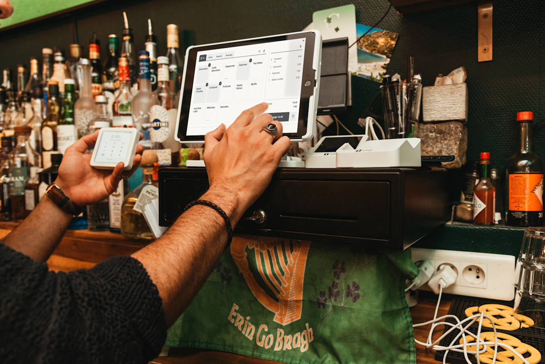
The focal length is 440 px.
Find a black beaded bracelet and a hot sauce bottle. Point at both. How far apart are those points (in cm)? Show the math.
Black beaded bracelet: pixel (219, 211), depth ≈ 60.3 cm
Hot sauce bottle: pixel (484, 194), depth ≈ 87.9 cm
Difference in the image plane ≈ 49.7 cm
Depth difference = 87.9 - 60.3 = 27.6 cm
Total distance = √(difference in the image plane² + depth difference²) = √(49.7² + 27.6²) = 56.8 cm
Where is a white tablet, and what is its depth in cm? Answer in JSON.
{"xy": [251, 83], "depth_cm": 80.6}
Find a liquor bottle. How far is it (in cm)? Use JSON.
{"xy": [163, 118], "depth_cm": 102.1}
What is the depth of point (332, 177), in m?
0.650
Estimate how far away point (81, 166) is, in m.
0.893
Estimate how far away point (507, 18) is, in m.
0.909
